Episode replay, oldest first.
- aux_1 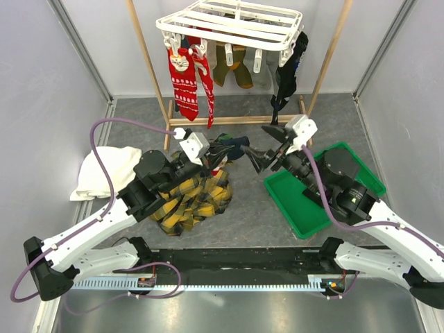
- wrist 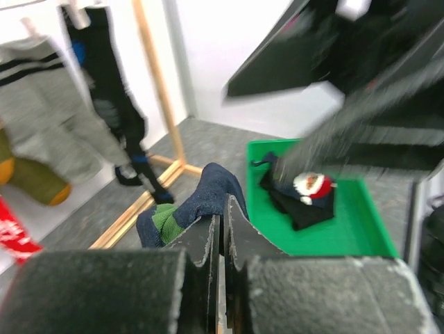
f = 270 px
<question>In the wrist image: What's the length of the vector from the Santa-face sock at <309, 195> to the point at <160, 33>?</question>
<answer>0.634 meters.</answer>
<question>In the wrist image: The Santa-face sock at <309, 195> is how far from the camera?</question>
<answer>0.582 meters.</answer>
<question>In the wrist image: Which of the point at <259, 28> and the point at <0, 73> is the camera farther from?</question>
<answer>The point at <259, 28>.</answer>
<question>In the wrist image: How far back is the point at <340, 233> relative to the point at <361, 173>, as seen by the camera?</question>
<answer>0.409 meters.</answer>
